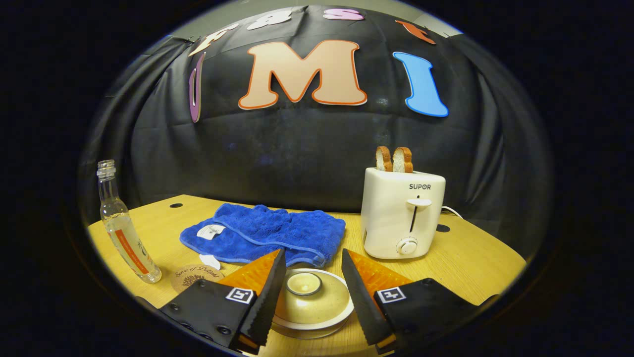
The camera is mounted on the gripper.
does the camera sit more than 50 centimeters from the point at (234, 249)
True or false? false
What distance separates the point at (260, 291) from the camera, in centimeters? 6.9
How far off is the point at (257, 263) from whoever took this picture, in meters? 0.110
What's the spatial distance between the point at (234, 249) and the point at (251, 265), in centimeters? 17.5
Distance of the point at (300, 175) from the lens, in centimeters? 46.0
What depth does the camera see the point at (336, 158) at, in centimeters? 43.2
